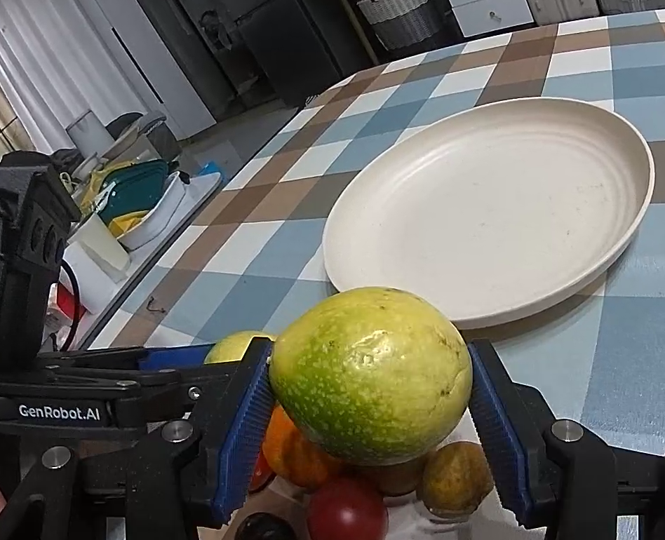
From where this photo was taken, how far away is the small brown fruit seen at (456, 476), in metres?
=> 0.125 m.
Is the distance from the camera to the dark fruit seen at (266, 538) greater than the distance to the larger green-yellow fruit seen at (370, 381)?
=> Yep.
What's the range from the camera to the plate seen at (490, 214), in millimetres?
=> 238 mm.
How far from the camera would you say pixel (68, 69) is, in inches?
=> 110.9 in.
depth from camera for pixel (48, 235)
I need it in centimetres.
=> 17.9 cm.
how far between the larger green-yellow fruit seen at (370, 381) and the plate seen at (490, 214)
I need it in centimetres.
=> 17.8 cm.
